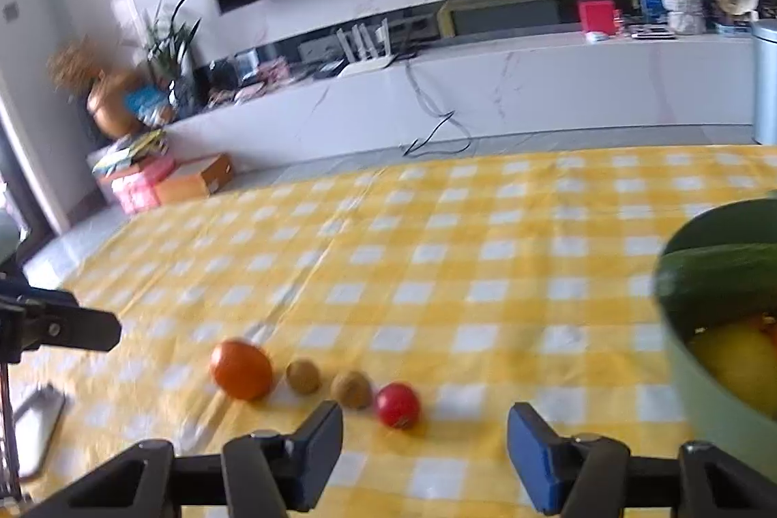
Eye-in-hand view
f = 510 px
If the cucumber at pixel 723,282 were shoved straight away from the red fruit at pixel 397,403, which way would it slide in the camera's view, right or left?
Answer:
Right
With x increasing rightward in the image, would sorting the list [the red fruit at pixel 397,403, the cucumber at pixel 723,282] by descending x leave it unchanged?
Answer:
No
